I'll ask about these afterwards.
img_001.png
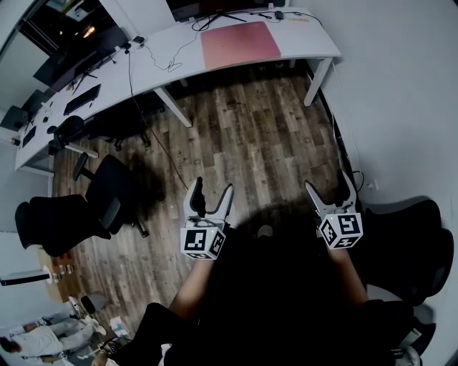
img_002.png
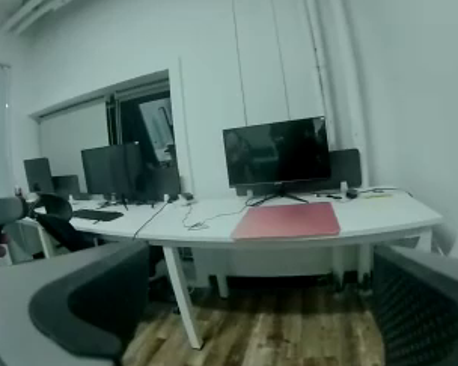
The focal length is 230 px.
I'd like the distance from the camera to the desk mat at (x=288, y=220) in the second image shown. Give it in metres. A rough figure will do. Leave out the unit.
1.0
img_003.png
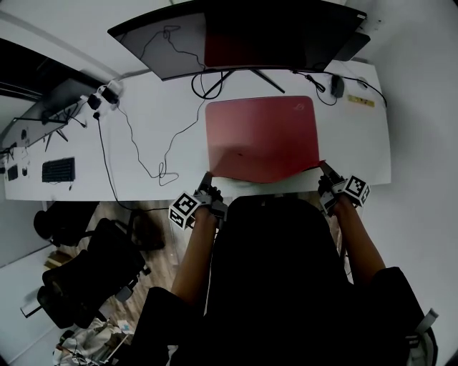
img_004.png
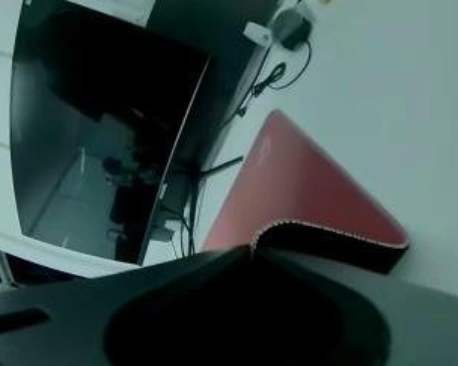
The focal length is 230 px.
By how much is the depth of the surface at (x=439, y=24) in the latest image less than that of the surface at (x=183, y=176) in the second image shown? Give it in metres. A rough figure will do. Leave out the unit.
1.7
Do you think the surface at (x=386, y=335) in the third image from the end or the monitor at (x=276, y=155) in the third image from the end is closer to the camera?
surface at (x=386, y=335) in the third image from the end
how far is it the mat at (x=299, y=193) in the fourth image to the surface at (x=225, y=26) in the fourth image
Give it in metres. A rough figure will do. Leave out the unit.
0.4
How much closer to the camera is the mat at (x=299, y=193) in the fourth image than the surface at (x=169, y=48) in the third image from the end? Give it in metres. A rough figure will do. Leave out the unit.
1.4
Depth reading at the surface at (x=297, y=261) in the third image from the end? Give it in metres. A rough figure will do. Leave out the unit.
1.7
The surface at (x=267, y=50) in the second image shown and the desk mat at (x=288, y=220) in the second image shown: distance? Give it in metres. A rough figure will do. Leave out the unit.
1.2
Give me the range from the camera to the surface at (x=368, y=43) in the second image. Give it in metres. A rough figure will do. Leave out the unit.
1.2
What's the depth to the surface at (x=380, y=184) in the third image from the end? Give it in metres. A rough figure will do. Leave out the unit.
1.3
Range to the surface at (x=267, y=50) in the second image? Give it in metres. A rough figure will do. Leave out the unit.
1.4
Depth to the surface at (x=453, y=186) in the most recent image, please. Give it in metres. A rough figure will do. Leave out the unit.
0.1
